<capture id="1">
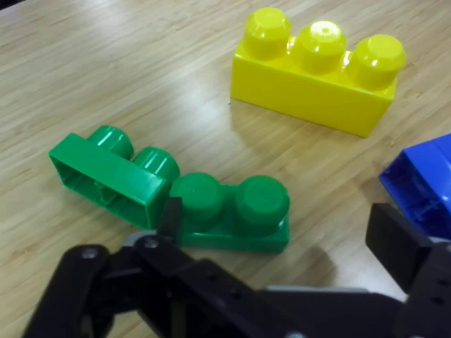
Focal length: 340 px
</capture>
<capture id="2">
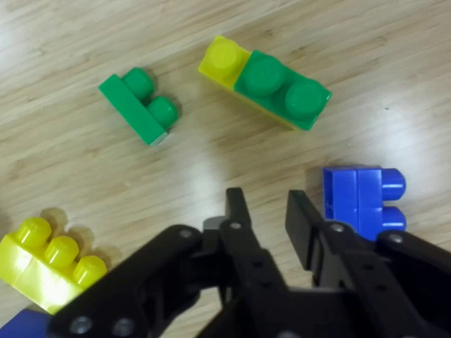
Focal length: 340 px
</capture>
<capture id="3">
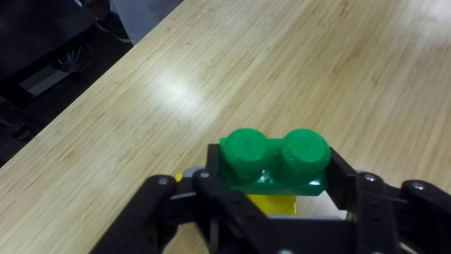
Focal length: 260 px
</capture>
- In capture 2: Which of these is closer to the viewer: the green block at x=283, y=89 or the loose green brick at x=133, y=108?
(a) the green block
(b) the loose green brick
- (a)
